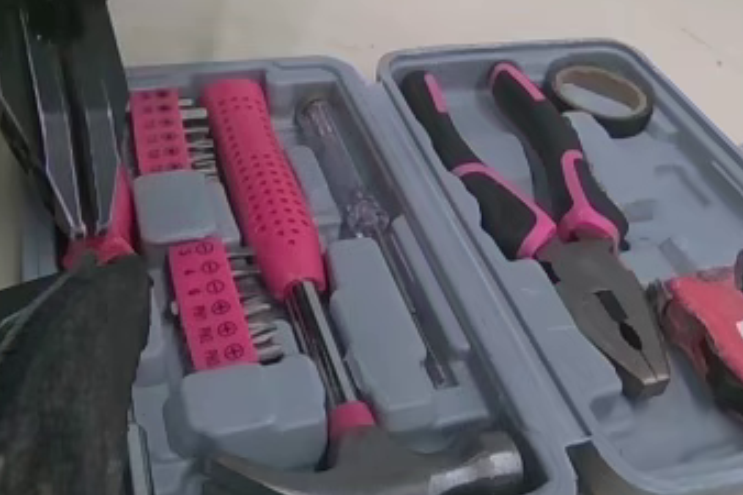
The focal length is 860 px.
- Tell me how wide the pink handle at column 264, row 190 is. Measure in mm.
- 21 mm
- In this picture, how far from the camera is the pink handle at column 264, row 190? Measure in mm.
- 258 mm
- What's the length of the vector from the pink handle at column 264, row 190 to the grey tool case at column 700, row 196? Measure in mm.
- 152 mm
